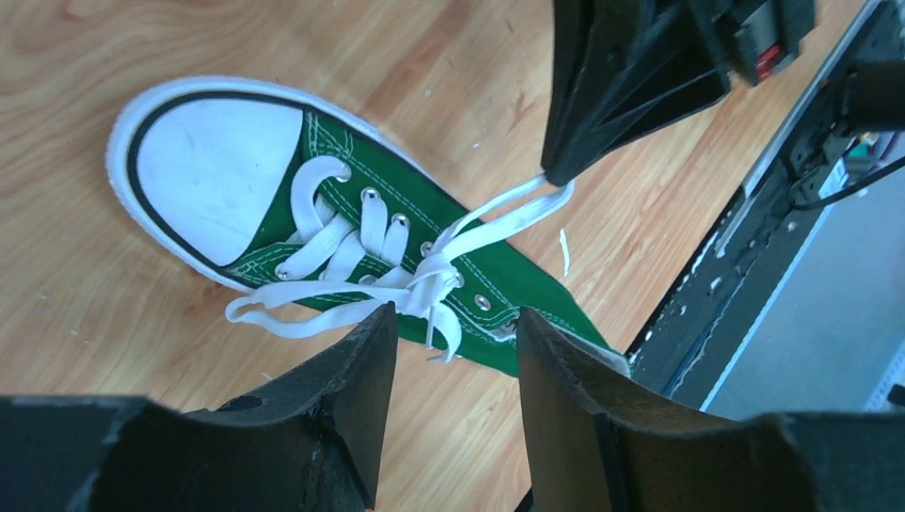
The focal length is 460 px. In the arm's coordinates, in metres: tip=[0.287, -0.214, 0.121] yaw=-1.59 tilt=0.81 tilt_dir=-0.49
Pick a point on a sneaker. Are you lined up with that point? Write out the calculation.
Sneaker: pixel (262, 181)
Where the gripper would land if it went straight down: (401, 279)
Offset right in the picture ≈ -0.052 m
Offset up in the picture ≈ 0.041 m
Picture right, in the arm's axes = (cos(yaw), sin(yaw)) = (cos(-1.59), sin(-1.59)) = (-0.019, -1.000)
Picture up, in the arm's axes = (-sin(yaw), cos(yaw)) = (1.000, -0.019)
Move = offset right × picture right + offset up × picture up = -0.052 × (-0.019, -1.000) + 0.041 × (1.000, -0.019) = (0.042, 0.051) m
Target = tip + move = (0.287, -0.214) + (0.042, 0.051) = (0.329, -0.163) m
Distance to move = √(0.042² + 0.051²) = 0.066 m
Lined up (within 0.02 m)? 0.066 ≥ 0.02, so no
